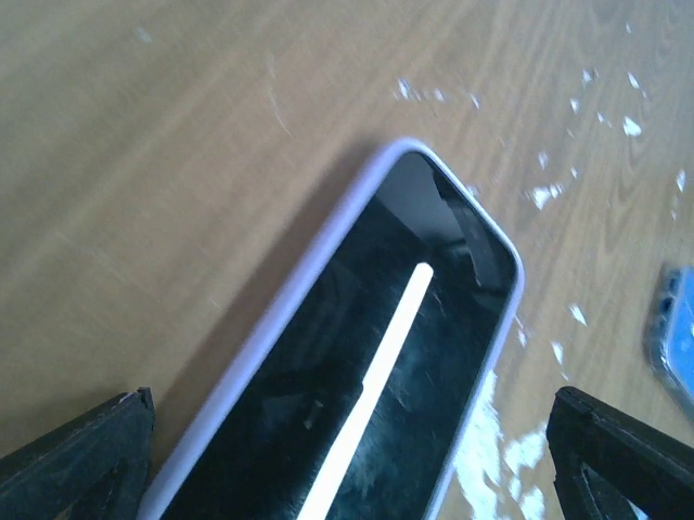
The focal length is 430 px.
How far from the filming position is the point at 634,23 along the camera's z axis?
0.901 ft

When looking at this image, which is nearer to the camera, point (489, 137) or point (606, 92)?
point (489, 137)

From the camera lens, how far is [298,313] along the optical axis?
0.367ft

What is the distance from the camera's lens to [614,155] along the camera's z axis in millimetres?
239

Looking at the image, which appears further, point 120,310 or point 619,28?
point 619,28

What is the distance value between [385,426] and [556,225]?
13.4 centimetres

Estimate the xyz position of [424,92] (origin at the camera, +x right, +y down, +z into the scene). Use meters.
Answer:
(0.030, -0.065, 0.160)

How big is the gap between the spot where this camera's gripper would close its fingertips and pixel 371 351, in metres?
0.030

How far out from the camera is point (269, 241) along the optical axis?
120mm

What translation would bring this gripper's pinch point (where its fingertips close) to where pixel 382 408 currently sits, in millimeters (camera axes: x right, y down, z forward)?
(10, 7, 27)

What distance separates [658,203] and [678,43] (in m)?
0.143

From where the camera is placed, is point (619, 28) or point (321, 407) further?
point (619, 28)

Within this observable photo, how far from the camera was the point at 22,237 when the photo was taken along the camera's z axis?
0.293 ft

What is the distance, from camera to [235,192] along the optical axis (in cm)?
11.6

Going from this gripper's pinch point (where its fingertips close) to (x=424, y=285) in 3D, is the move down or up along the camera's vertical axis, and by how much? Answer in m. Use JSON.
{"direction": "up", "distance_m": 0.028}

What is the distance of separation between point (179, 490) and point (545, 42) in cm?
24.4

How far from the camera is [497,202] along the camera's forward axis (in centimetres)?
17.6

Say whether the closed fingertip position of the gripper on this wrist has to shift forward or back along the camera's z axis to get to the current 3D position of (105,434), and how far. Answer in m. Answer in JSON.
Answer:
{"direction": "back", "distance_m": 0.017}

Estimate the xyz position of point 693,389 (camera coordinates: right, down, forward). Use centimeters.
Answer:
(20.1, 7.2, 24.3)

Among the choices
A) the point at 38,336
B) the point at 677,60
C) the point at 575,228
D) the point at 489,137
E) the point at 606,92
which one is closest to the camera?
the point at 38,336

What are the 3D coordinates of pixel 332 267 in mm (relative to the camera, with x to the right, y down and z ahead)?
(-4, 1, 118)

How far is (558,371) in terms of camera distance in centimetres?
18.8

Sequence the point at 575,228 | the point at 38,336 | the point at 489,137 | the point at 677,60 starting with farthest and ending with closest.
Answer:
the point at 677,60, the point at 575,228, the point at 489,137, the point at 38,336

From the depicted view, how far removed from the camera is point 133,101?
104 mm

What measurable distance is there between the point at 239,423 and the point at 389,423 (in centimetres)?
4.5

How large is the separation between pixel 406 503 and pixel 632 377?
0.169m

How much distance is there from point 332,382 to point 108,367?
54mm
